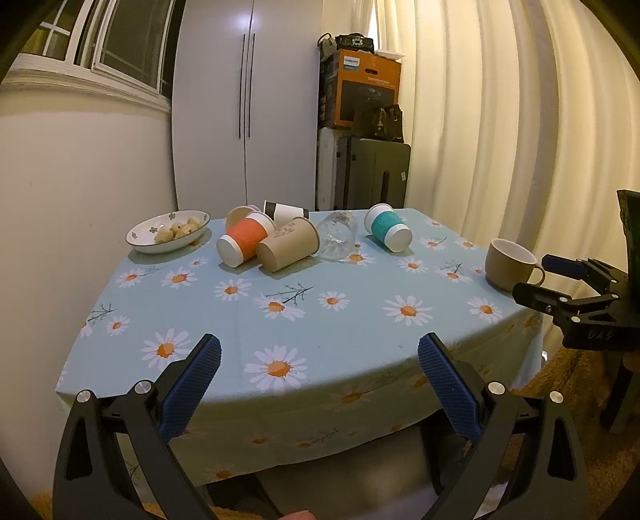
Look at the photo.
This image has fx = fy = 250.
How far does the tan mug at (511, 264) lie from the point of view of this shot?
32.1 centimeters.

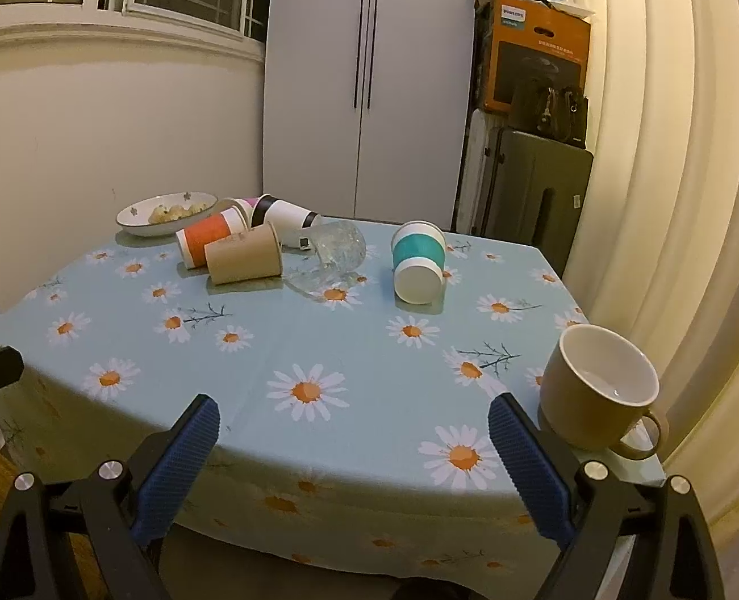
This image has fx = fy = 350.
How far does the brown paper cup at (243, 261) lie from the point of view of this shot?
38.9 centimeters.

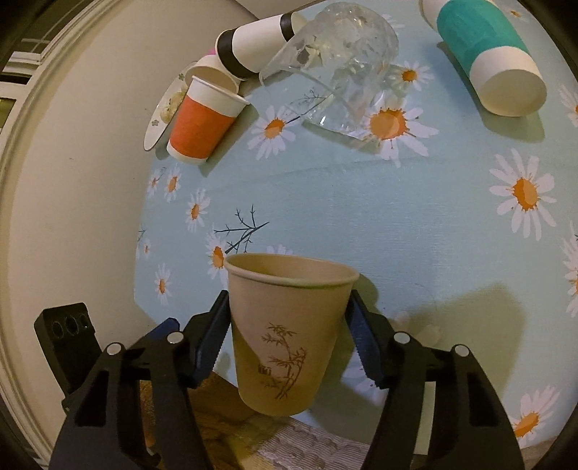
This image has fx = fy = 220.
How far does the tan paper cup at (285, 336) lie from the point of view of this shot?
8.7 centimeters.

